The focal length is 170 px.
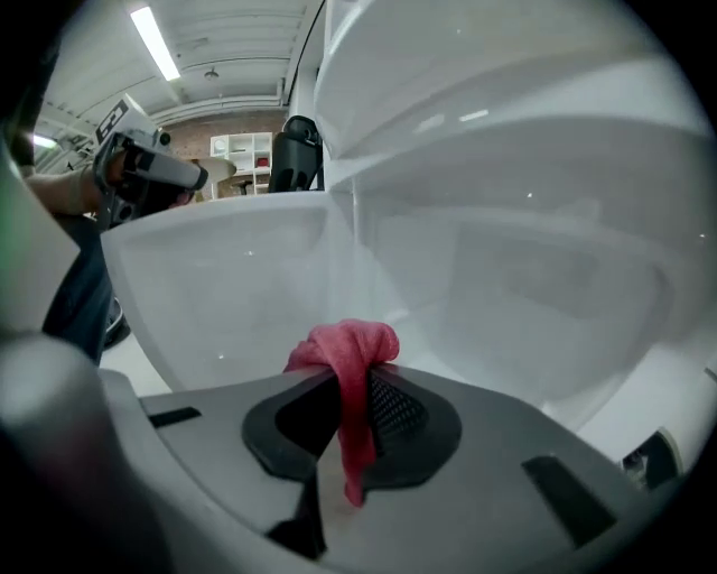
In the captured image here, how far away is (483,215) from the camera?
0.198 m

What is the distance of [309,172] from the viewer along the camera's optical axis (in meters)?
1.211

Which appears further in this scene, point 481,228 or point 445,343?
point 445,343

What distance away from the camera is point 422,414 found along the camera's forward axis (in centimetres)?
5.5

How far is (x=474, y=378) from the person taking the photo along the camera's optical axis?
251 mm

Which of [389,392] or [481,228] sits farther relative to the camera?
[481,228]

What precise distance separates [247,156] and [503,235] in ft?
10.994

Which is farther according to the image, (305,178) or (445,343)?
(305,178)

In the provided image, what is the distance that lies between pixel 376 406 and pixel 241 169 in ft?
10.945

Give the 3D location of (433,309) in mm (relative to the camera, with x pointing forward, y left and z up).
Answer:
(303, -141, -56)

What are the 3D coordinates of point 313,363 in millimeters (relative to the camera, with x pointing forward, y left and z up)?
(98, 28, -52)

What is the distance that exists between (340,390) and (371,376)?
0.021 meters

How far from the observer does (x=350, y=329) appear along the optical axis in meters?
0.103

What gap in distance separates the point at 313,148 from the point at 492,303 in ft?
4.854

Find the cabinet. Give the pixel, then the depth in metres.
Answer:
(504, 281), 0.196 metres

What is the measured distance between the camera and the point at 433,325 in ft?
1.017

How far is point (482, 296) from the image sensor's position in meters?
0.230

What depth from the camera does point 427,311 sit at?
308 mm
